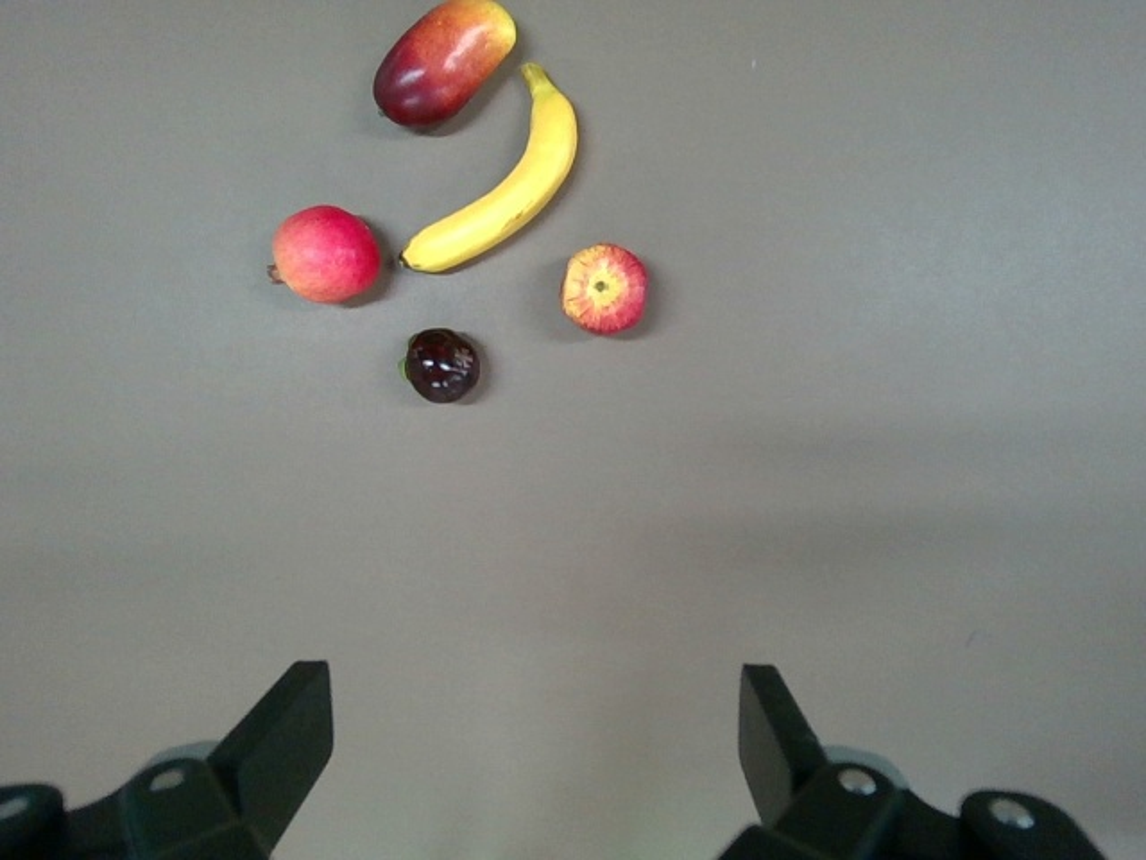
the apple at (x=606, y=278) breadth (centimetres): 6.4
